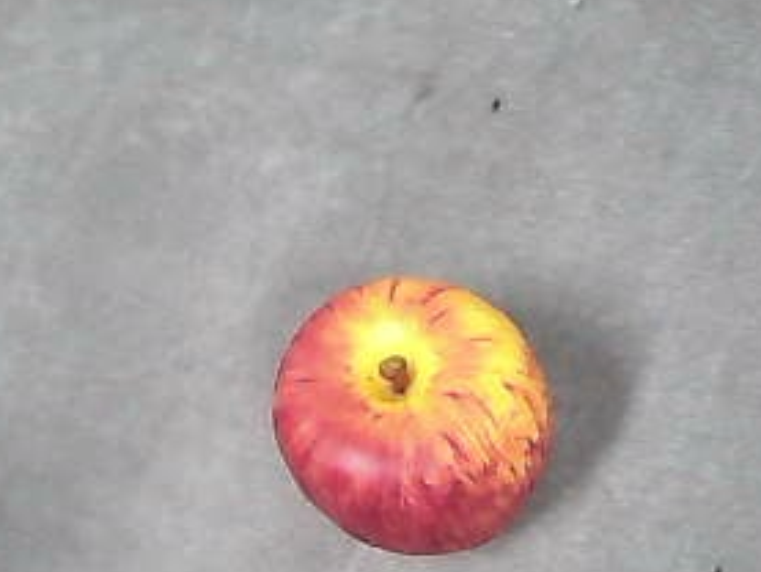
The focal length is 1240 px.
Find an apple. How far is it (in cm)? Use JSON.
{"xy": [413, 391], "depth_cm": 30.9}
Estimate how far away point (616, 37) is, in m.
0.395
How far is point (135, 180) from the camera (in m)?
0.437
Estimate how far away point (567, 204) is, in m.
0.380
